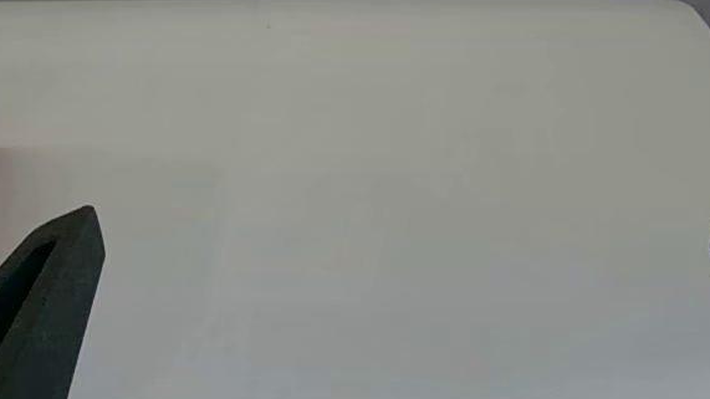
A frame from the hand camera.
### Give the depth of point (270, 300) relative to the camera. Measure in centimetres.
39.6 cm

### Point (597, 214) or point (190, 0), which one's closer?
Point (597, 214)

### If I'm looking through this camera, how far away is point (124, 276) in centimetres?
41.3 cm

